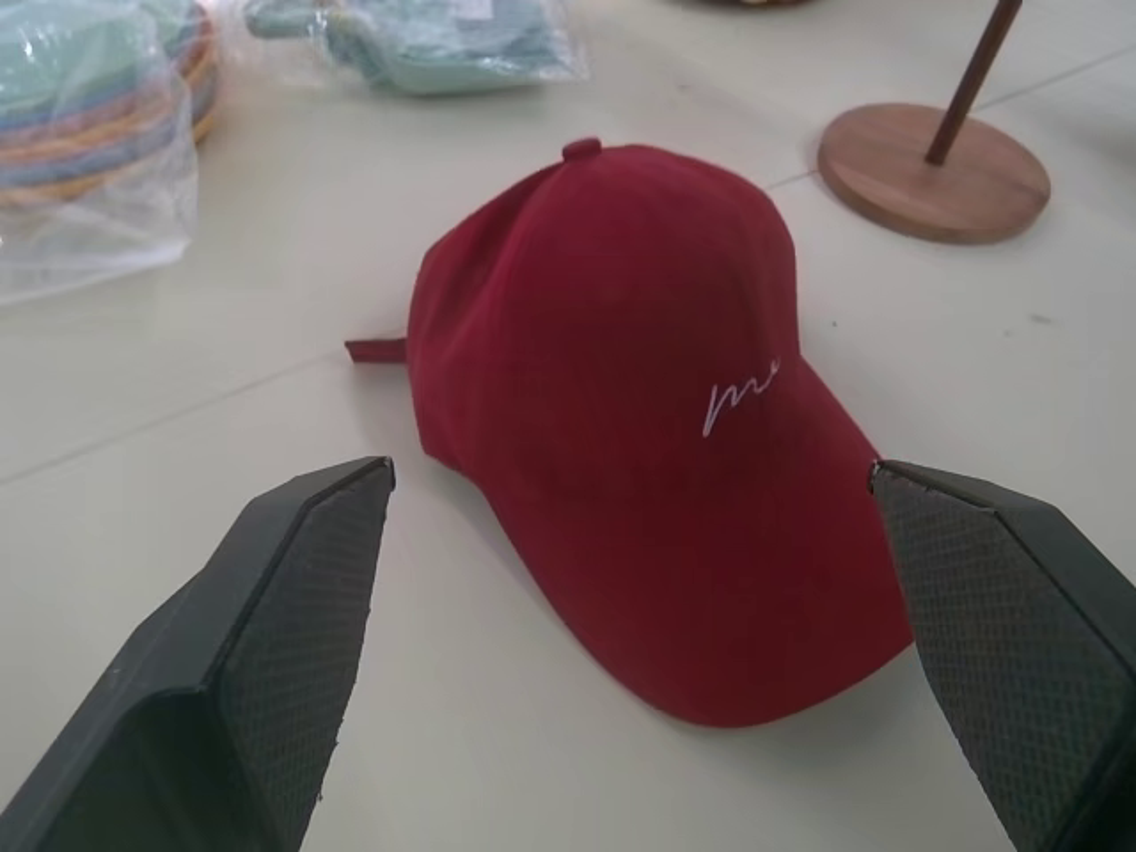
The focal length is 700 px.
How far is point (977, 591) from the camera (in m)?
0.078
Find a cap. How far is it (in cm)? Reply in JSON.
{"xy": [648, 418], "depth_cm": 22.0}
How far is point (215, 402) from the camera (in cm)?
30.4
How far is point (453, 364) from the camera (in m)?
0.237
